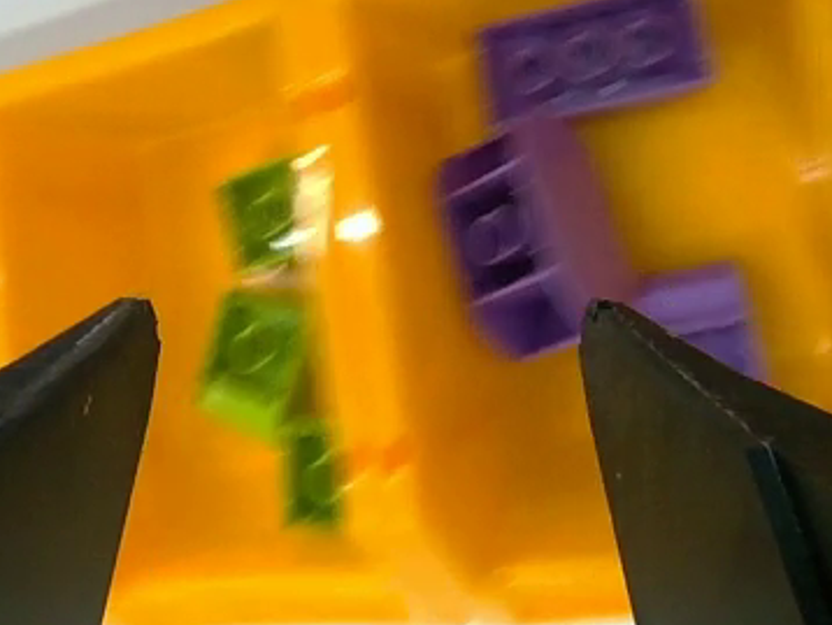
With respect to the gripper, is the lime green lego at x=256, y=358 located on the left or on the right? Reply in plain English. Relative to the end effector, the lime green lego at x=256, y=358 falls on the left.
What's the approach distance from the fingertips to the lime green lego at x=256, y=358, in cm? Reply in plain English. Moving straight along its axis, the tool tip reaches the level of the lime green lego at x=256, y=358 after 7.0 centimeters.
